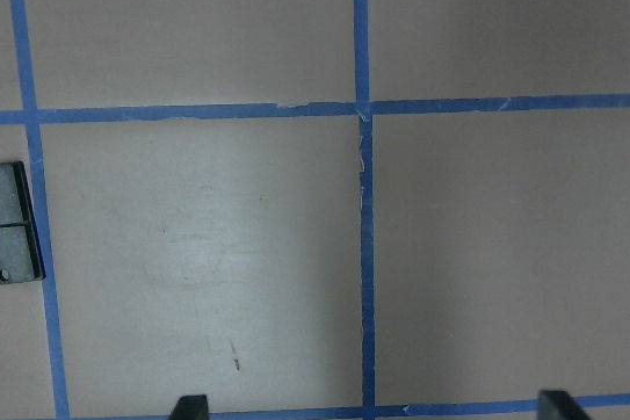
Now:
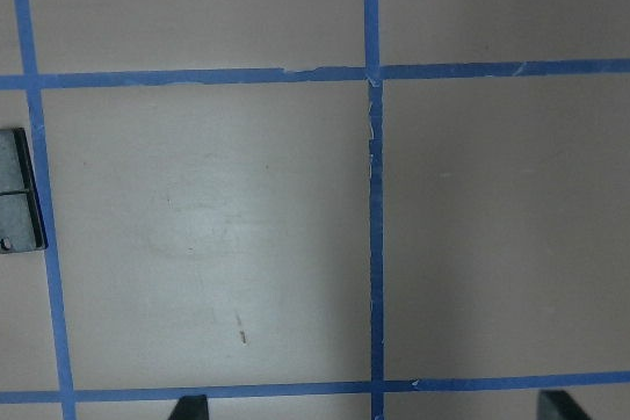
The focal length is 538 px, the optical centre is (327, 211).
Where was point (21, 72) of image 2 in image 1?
[20, 107]
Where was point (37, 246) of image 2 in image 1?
[35, 277]
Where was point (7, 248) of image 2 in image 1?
[5, 279]
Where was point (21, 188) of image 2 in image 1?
[20, 220]
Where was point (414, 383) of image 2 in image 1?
[405, 408]
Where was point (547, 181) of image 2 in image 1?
[532, 211]
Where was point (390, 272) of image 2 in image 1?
[381, 300]
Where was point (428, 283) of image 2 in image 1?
[418, 311]
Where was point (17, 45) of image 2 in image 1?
[17, 82]
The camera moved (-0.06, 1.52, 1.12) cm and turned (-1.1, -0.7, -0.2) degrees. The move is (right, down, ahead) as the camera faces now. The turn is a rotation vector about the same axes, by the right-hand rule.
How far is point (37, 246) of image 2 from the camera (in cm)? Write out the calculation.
Same point in image 1: (35, 277)
Lens distortion: small
With the camera's turn undone = (35, 277) rotated by (1.1, 0.7, 0.2) degrees = (44, 265)
Parallax in y = 265 - 246 = 19 px
Pixels from centre = 265 - 211 = 54 px
Depth = (focal length * move down - pixels from centre * move ahead) / parallax = (538 * 1.52 - 54 * 1.12) / 19 = (817.76 - 60.48) / 19 = 757.28 / 19 = 39.9 cm
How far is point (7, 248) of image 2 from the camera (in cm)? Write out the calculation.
Same point in image 1: (5, 279)
Lens distortion: small
With the camera's turn undone = (5, 279) rotated by (1.1, 0.7, 0.2) degrees = (14, 267)
Parallax in y = 267 - 248 = 19 px
Pixels from centre = 267 - 211 = 56 px
Depth = (focal length * move down - pixels from centre * move ahead) / parallax = (538 * 1.52 - 56 * 1.12) / 19 = (817.76 - 62.72) / 19 = 755.04 / 19 = 39.7 cm
